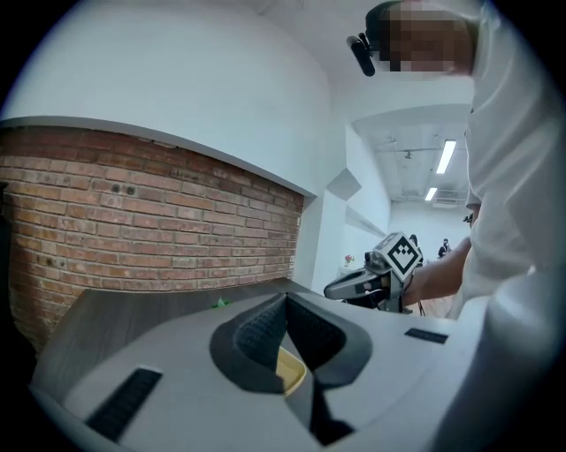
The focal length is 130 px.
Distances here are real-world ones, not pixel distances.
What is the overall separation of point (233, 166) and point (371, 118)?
3.877ft

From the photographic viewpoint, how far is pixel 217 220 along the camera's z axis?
0.651 metres

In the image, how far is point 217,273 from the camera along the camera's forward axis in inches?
26.22

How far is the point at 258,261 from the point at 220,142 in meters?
0.697

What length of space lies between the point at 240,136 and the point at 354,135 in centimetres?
98.7

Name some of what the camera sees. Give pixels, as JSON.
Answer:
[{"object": "container", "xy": [291, 372]}]

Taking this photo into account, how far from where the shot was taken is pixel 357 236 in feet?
7.072

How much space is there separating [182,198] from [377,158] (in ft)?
11.936

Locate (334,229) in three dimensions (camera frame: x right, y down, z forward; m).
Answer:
(0.436, 0.022, 1.082)

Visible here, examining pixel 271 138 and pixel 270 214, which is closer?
pixel 271 138

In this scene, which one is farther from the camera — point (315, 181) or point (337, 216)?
point (337, 216)

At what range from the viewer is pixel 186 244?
0.552 meters

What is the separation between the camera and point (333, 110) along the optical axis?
1.029 meters

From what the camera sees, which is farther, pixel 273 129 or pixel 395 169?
pixel 395 169

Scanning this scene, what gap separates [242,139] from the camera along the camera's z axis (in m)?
0.552

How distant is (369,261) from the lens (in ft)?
0.826

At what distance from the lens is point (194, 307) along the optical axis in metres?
0.450

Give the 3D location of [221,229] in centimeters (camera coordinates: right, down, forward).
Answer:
(-32.4, 1.4, 66.9)
